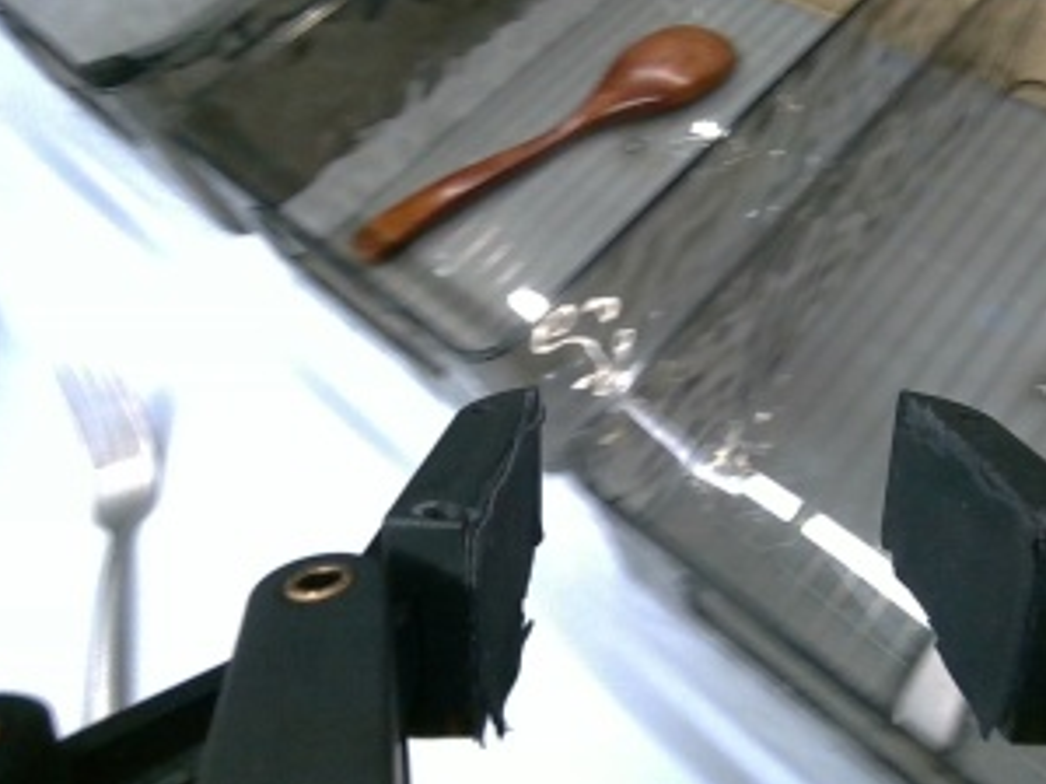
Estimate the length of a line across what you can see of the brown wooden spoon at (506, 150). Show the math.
Physical size ≈ 16.5 cm
Edges: (369, 221), (724, 40)
Apparent size = √((724 − 369)² + (221 − 40)²) = 398 px
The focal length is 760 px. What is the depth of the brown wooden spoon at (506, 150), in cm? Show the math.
Distance from the camera = focal length × physical size ÷ apparent size = 760 × 16.5 ÷ 398 = 31.5 cm
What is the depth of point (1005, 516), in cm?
7.4
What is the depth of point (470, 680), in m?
0.072
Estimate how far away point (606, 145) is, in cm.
31.1
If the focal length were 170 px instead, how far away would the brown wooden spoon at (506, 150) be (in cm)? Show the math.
Distance from the camera = focal length × physical size ÷ apparent size = 170 × 16.5 ÷ 398 = 7.0 cm
